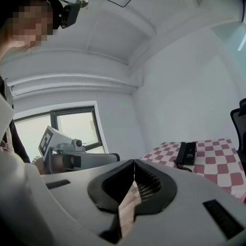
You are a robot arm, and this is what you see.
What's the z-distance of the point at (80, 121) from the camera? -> 5.0 feet
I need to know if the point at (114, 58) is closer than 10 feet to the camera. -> Yes
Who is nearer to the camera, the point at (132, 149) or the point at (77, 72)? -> The point at (77, 72)
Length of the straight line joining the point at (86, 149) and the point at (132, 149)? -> 3.4 feet
